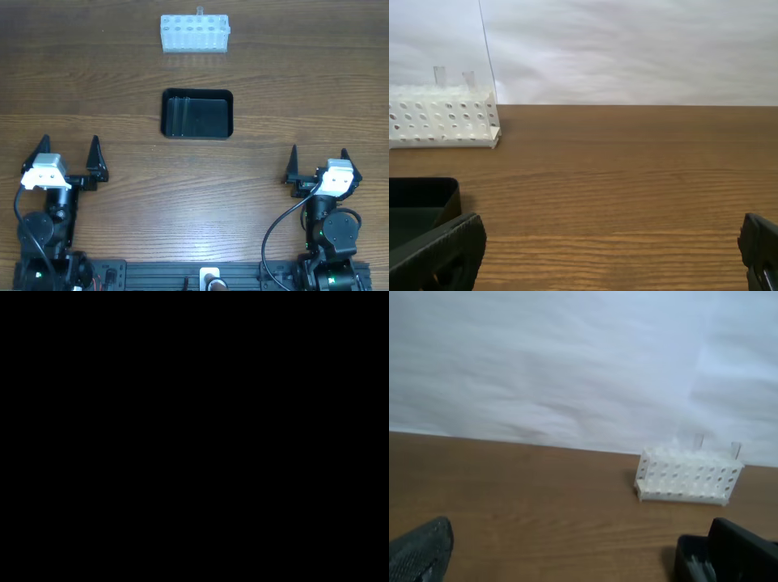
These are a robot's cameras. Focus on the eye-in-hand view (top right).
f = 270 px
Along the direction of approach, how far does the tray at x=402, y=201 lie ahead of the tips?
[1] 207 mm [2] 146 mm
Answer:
[2]
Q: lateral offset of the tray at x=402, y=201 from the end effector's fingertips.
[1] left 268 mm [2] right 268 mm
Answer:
[1]
